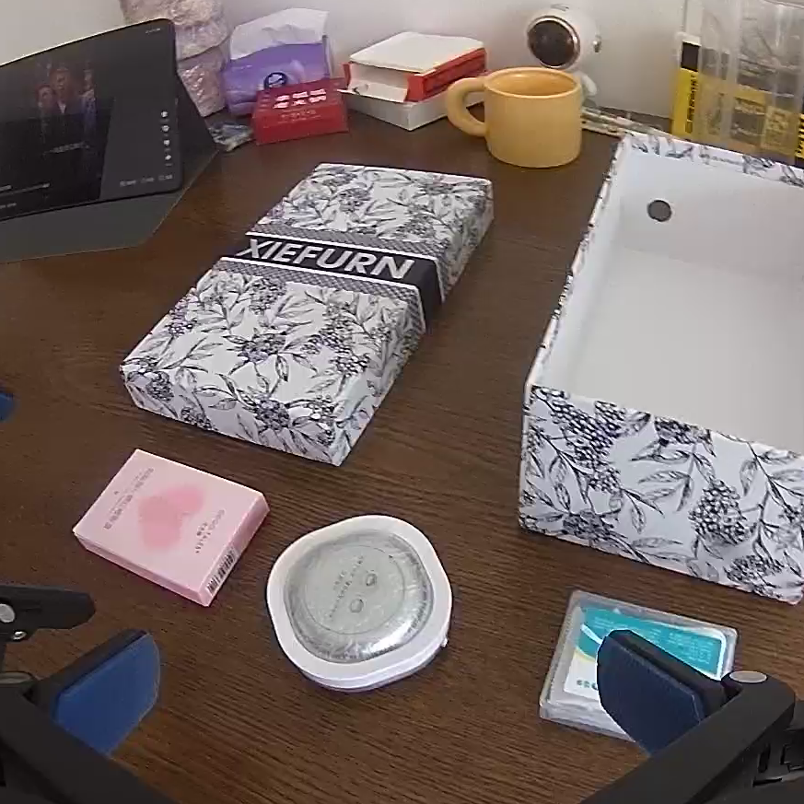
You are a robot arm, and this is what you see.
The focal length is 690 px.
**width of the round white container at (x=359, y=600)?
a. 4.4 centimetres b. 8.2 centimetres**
b

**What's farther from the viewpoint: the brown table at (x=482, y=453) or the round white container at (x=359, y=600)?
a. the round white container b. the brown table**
b

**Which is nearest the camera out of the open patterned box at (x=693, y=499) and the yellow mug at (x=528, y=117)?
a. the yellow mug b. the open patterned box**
b

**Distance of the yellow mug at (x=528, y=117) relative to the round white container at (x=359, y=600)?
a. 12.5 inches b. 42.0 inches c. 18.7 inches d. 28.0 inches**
c

